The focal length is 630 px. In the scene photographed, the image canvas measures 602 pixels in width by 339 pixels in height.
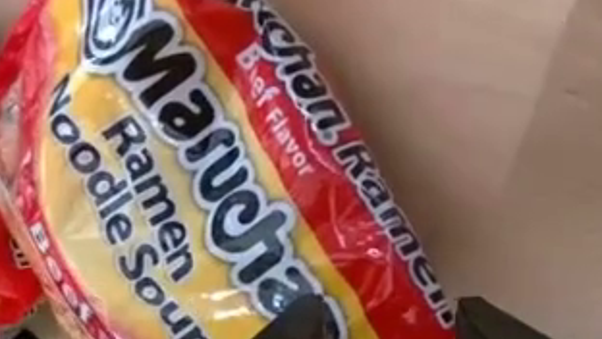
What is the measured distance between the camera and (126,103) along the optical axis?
126 mm

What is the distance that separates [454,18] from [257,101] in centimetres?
4.4

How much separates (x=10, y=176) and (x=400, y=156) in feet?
0.301

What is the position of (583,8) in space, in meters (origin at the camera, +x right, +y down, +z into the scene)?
(0.051, -0.029, 0.113)

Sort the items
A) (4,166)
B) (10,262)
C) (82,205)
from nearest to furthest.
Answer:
1. (82,205)
2. (4,166)
3. (10,262)

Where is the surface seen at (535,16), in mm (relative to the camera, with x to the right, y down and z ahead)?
(44, -29, 118)

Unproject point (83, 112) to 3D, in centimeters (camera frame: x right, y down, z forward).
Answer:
(-4.3, -1.1, 13.0)

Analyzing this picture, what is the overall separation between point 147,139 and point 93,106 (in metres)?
0.014

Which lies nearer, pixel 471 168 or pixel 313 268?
pixel 313 268

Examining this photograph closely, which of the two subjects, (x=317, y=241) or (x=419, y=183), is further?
(x=419, y=183)

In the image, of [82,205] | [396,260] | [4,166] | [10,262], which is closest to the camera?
[396,260]

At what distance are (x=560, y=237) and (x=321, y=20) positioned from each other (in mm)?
73

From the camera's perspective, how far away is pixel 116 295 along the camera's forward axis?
12.8 centimetres

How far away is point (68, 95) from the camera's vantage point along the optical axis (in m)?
0.132

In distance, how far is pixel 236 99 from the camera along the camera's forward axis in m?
0.120

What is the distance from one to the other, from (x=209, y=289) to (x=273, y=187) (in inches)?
0.91

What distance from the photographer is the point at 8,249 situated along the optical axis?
18.5 cm

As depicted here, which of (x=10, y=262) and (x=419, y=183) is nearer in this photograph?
(x=419, y=183)

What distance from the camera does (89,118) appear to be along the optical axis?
0.130 metres

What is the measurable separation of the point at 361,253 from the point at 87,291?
61mm

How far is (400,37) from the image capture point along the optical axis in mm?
137

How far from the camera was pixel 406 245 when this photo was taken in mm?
108

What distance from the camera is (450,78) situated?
13.2cm
